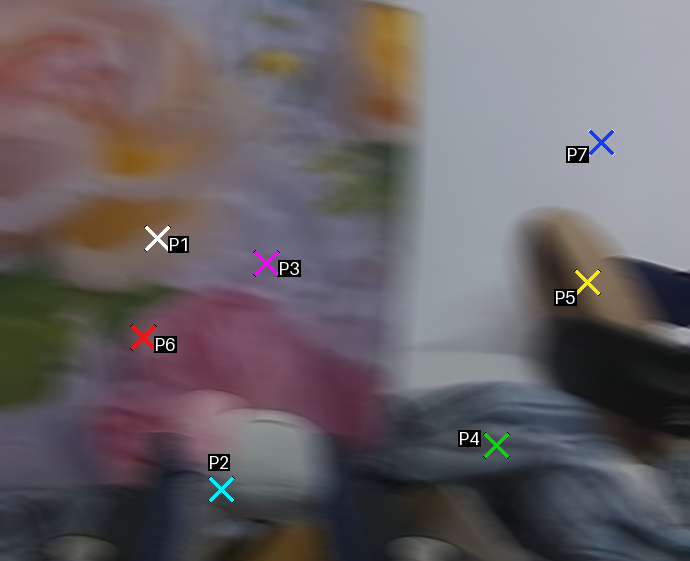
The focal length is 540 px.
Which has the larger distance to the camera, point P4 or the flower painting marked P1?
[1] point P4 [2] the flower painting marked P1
[1] point P4
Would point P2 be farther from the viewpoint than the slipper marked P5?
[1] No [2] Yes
[1] No
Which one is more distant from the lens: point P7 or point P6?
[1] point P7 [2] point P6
[1] point P7
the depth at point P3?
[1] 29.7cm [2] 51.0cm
[1] 29.7cm
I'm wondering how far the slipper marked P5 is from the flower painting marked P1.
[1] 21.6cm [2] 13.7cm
[1] 21.6cm
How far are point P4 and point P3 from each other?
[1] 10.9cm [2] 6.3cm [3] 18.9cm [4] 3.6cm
[3] 18.9cm
